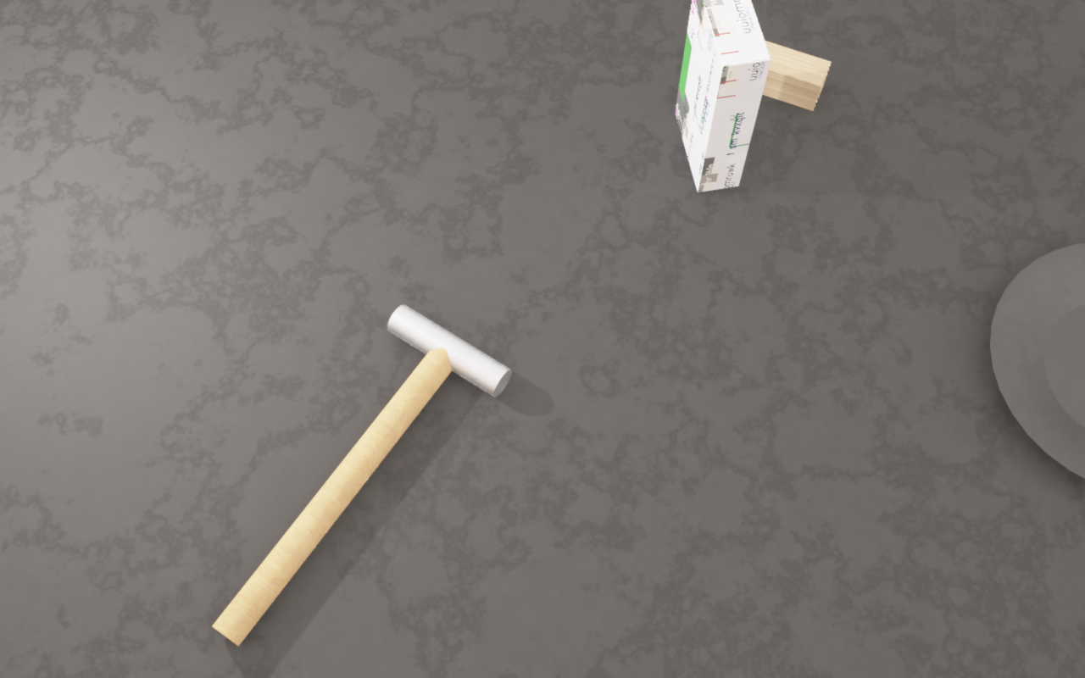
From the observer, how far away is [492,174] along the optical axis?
3.400 feet

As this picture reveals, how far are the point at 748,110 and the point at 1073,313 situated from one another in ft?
1.093

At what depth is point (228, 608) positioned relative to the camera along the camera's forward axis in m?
0.841

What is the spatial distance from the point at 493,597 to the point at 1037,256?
56.2cm

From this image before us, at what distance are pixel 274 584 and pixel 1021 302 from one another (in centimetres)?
65.7

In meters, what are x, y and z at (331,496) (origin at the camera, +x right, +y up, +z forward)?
(-0.165, -0.123, 0.875)

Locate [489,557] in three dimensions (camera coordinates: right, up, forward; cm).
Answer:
(-4.2, -17.1, 87.8)

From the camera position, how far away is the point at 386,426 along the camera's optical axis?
2.953 feet

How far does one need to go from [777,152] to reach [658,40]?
171 mm

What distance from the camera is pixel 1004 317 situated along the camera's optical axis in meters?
0.944

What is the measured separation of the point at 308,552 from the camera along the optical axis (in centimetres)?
86.6

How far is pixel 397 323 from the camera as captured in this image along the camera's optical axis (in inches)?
37.10

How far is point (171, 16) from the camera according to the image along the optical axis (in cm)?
112.5

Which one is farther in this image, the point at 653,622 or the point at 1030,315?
the point at 1030,315

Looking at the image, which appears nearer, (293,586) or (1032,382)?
(293,586)

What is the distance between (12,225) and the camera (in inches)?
40.08

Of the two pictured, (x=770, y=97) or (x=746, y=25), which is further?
(x=770, y=97)
